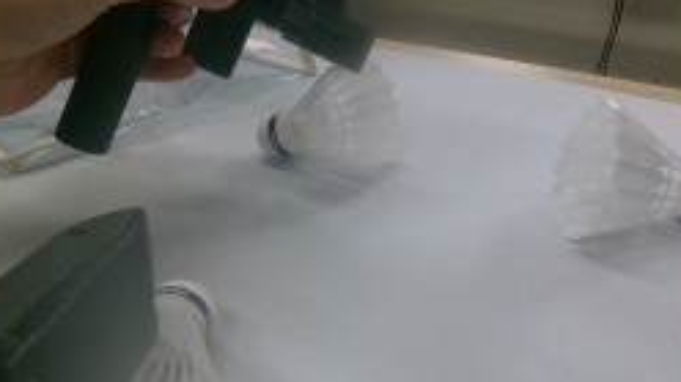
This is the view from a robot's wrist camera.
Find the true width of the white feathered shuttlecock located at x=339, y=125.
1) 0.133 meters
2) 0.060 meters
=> 2)
